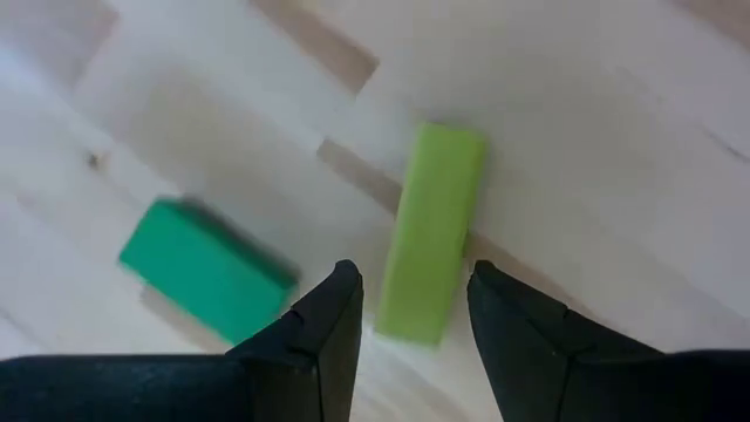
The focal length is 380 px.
- How far does the lime green bar block seen at (438,195) lie from the point of view of this shot? Give it in cm.
- about 12.9 centimeters
- How far laterally do the gripper fingers have to travel to be aligned with the lime green bar block seen at (438,195)? Give it in cm.
- right by 1.0 centimeters
